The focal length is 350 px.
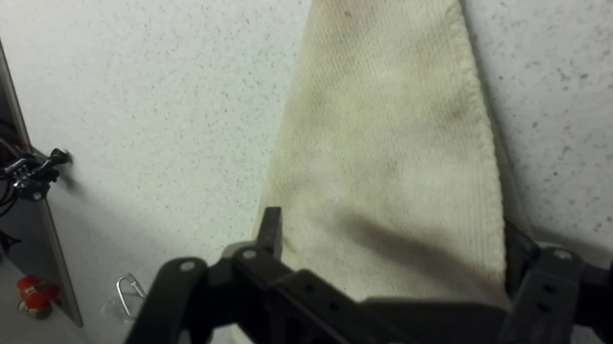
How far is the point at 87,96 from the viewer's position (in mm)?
334

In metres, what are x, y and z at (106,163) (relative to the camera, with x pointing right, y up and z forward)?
(-0.201, 0.008, 0.357)

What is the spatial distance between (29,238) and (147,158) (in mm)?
454

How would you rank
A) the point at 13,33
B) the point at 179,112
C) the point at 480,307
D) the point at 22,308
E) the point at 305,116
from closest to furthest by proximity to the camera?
the point at 480,307 → the point at 305,116 → the point at 179,112 → the point at 13,33 → the point at 22,308

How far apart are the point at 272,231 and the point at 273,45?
113 mm

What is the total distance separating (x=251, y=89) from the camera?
21.8 cm

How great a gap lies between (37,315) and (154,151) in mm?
627

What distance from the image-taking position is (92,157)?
0.37m

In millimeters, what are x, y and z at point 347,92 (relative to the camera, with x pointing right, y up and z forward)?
(21, 40, 178)

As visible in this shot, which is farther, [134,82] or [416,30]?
[134,82]

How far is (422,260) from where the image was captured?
0.18m

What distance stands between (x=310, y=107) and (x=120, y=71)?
0.620ft

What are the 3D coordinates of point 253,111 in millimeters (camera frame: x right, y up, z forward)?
(-34, 38, 223)

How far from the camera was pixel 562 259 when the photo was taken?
0.365ft

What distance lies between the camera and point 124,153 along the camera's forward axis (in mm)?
329

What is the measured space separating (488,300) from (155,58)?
25.8 centimetres

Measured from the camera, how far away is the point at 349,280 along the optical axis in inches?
8.51

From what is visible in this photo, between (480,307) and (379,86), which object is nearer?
(480,307)

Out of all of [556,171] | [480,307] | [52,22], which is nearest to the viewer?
[480,307]

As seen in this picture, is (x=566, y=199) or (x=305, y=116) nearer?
(x=566, y=199)

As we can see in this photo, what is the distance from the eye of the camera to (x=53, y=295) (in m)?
0.64

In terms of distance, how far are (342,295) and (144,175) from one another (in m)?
0.28

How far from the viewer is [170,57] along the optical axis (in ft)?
0.82
